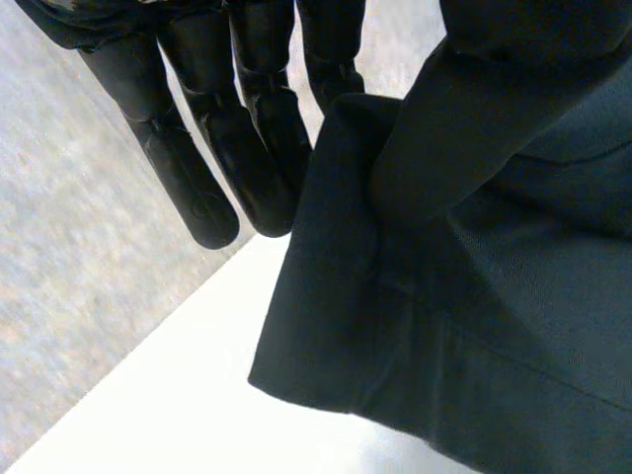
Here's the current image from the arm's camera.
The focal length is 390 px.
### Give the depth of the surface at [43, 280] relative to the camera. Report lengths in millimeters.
561 millimeters

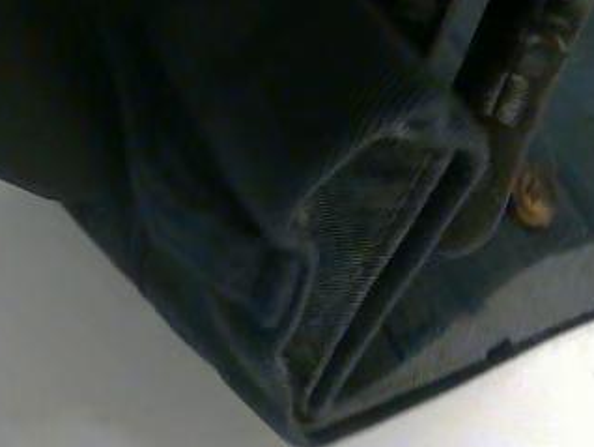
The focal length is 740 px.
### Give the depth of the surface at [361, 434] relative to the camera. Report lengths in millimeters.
343 millimeters

